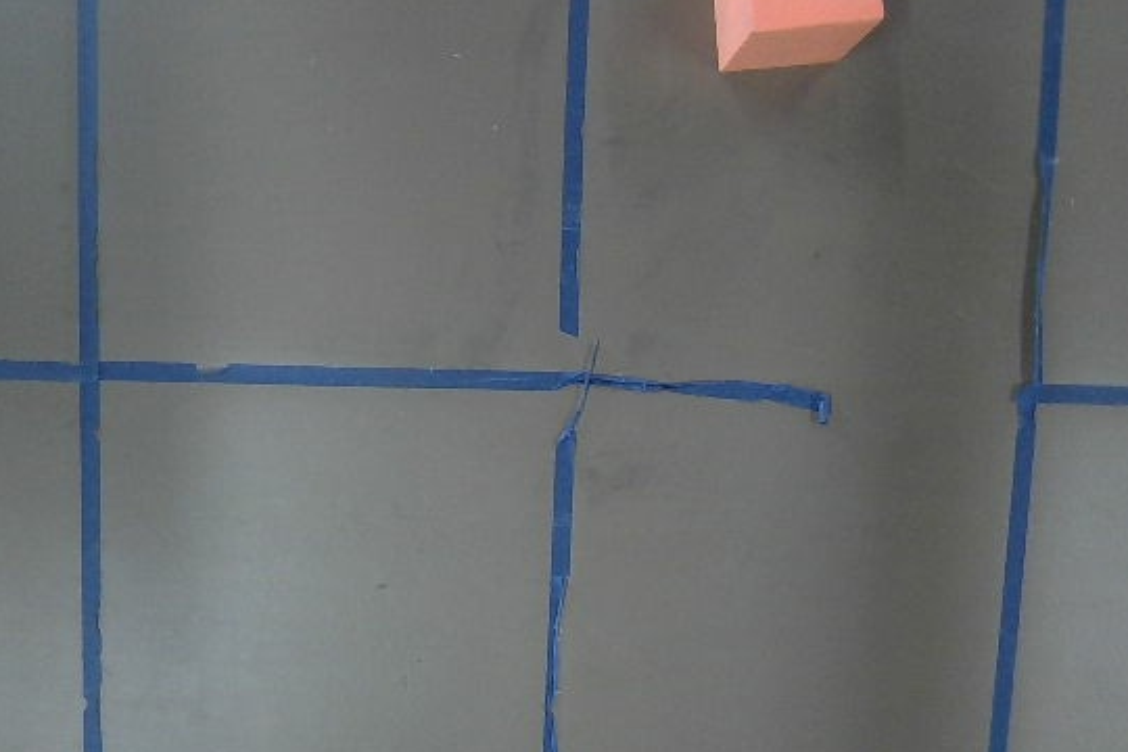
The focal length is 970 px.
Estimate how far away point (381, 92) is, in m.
0.480
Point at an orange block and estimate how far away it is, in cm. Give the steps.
Pixel: (786, 13)
Edges: (715, 15), (882, 15)
Span in the image = 882 - 715 = 167 px
True span ≈ 7.9 cm
Depth = focal length × true span / span in the image = 970 × 7.9 / 167 = 45.9 cm
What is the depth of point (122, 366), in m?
0.494
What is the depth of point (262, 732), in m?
0.514
